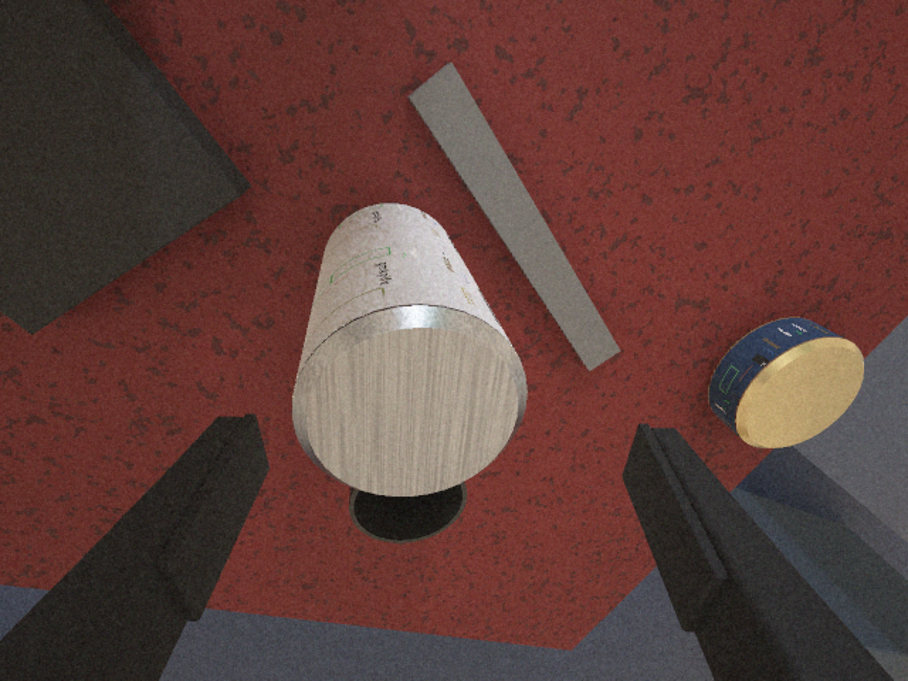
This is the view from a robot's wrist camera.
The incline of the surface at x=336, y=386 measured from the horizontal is 0°.
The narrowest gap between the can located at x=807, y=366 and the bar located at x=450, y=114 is 79 millimetres.
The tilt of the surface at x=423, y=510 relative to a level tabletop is 89°.
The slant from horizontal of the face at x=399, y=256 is 90°.
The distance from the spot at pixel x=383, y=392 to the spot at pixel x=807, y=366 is 271 millimetres.
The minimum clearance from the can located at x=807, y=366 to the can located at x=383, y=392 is 187 millimetres.
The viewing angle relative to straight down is 31°.
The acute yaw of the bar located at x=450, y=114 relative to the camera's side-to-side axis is 55°.
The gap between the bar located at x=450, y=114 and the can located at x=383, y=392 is 20 millimetres.
